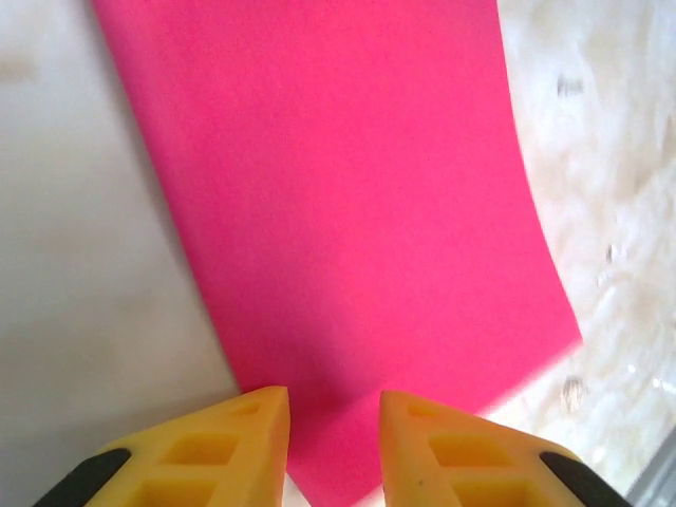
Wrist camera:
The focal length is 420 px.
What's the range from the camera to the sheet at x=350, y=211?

about 0.094 m

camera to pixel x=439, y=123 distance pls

about 0.102 m

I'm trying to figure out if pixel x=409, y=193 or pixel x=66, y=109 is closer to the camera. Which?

pixel x=66, y=109

